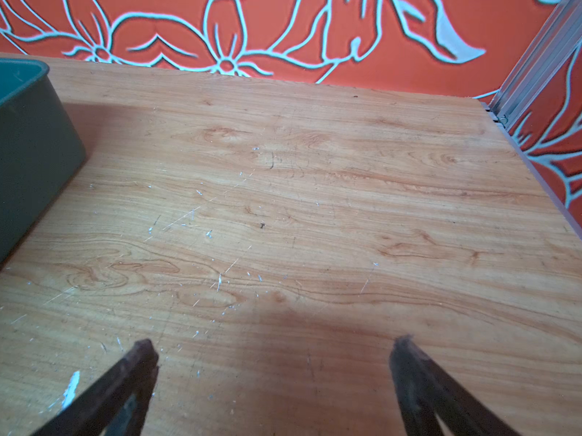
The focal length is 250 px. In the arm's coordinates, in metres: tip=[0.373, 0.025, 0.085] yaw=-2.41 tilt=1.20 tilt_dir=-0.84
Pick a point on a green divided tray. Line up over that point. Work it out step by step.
Green divided tray: at (9, 152)
Spot straight below the gripper: (271, 385)
Offset right in the picture ≈ -0.198 m
Offset up in the picture ≈ 0.130 m
Picture right, in the arm's axes = (cos(yaw), sin(yaw)) = (cos(-2.41), sin(-2.41)) = (-0.744, -0.668)
Picture up, in the arm's axes = (-sin(yaw), cos(yaw)) = (0.668, -0.744)
Move = offset right × picture right + offset up × picture up = -0.198 × (-0.744, -0.668) + 0.130 × (0.668, -0.744) = (0.234, 0.036) m
Goal = tip + move = (0.373, 0.025) + (0.234, 0.036) = (0.607, 0.061) m
Distance to move = √(0.234² + 0.036²) = 0.237 m
Lined up before moving (within 0.02 m)? 0.237 ≥ 0.02, so no
